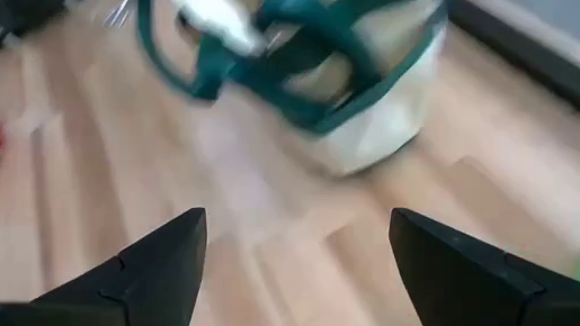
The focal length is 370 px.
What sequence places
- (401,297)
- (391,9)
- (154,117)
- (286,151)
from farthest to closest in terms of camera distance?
(154,117), (286,151), (401,297), (391,9)

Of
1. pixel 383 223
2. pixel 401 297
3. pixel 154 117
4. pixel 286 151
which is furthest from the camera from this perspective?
pixel 154 117

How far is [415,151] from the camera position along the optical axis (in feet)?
0.870

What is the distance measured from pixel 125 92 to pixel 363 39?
1.018 feet

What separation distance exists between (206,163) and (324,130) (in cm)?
15.6

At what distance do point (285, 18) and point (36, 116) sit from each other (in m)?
0.402

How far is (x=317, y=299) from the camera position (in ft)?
0.770

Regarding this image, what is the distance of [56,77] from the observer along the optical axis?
44.2 centimetres

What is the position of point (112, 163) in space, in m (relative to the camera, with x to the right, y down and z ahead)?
(-0.172, 0.001, 0.343)

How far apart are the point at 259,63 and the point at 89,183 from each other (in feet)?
0.846

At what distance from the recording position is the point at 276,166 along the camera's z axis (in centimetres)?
29.0

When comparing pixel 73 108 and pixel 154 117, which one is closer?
pixel 154 117

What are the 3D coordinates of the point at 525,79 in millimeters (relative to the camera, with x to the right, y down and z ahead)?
(168, -60, 268)

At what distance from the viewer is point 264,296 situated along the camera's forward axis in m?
0.244

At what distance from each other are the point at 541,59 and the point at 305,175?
7.22 inches

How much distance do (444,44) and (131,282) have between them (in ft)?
1.010

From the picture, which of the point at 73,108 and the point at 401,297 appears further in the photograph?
the point at 73,108

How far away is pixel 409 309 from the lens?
0.218m

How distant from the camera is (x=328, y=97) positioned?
176 millimetres

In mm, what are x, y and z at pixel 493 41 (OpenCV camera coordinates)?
(152, -92, 280)

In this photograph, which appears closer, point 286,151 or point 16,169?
point 286,151

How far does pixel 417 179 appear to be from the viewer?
0.255 meters

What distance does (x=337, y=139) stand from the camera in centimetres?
19.6
